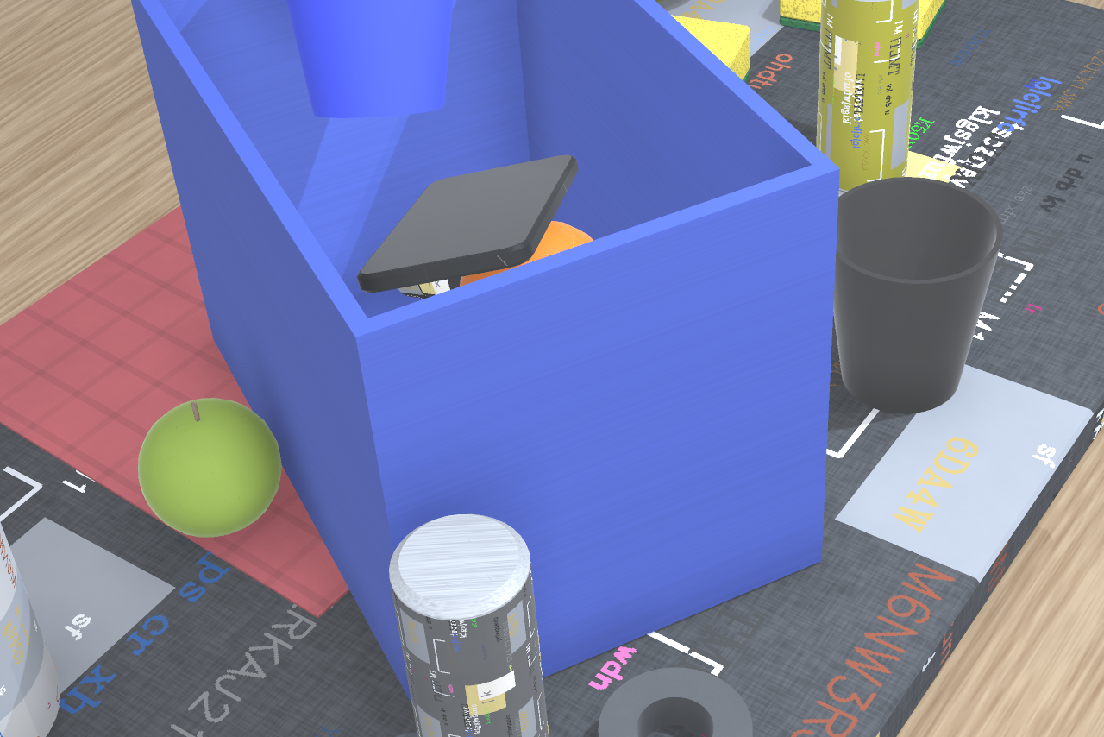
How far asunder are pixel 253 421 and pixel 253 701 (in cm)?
13.5

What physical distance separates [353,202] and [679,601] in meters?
0.30

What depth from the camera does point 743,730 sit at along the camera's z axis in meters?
0.75

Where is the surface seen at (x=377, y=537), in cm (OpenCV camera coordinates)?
(-7.1, 6.8, 73.8)

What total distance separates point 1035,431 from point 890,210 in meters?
0.13

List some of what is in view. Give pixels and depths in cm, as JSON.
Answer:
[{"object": "phone", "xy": [471, 224], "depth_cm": 78.1}]

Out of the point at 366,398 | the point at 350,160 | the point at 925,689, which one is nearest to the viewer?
the point at 366,398

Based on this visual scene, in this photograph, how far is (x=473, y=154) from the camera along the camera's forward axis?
99.3 cm

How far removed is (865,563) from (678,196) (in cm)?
19.0

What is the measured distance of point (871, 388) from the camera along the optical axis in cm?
91.4

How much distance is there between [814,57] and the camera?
46.33 inches

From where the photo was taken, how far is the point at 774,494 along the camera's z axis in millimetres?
801

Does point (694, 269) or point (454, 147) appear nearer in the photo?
point (694, 269)

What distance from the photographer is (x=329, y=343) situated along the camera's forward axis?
692 mm

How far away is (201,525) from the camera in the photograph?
2.799 feet

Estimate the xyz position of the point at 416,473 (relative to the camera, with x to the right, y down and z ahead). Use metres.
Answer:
(-0.052, 0.040, 0.696)

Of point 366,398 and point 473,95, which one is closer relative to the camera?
point 366,398

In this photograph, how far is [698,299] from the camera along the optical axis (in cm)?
70.9
